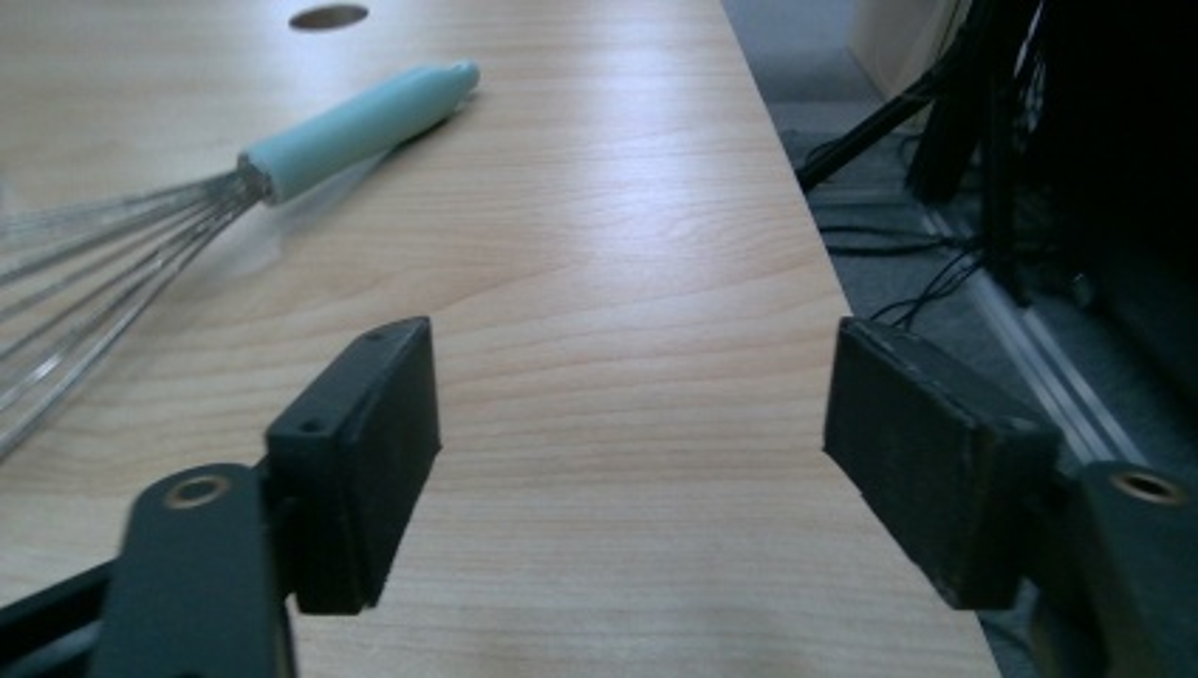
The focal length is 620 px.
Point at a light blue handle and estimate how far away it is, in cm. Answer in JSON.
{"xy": [396, 108], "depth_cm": 25.3}
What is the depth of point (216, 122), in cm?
29.2
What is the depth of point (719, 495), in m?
0.148
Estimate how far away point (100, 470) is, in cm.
15.7
